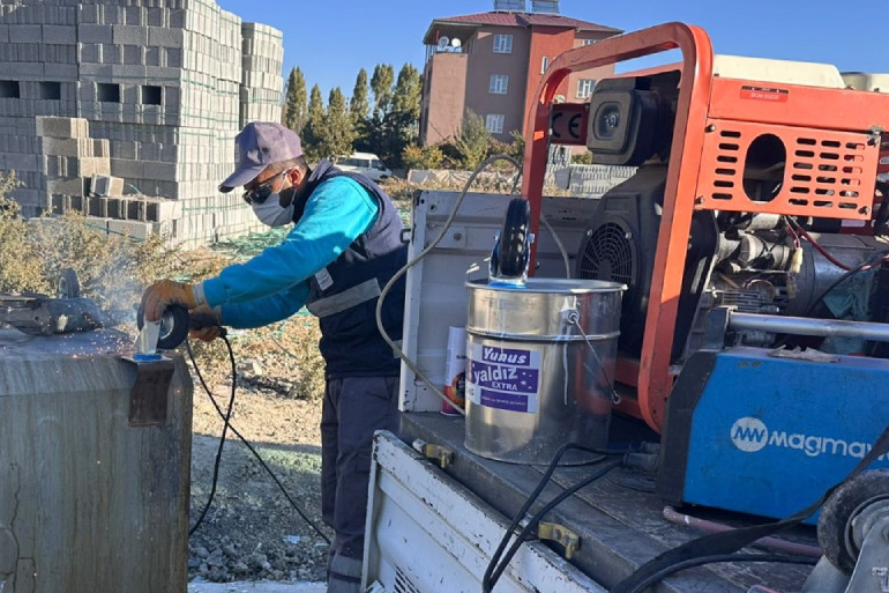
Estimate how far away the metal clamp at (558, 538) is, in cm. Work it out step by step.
Edge pixels: (538, 524), (578, 550)
Physical size ≈ 8.9 cm
Size in pixels = √((578 - 538)² + (550 - 524)²) = 48 px
Focal length ≈ 920 px
Distance from the camera = focal length × physical size / size in pixels = 920 × 8.9 / 48 = 170.6 cm
